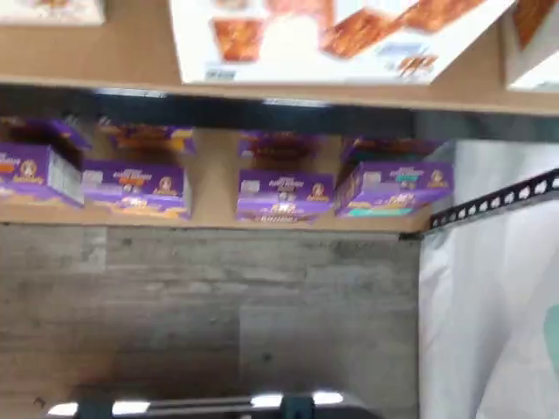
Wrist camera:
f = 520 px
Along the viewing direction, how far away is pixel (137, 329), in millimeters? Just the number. 972
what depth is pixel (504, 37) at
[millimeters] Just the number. 315
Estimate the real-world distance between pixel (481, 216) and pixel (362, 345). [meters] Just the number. 0.364
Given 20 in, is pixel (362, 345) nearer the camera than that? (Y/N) N
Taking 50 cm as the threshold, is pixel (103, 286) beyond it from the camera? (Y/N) Y
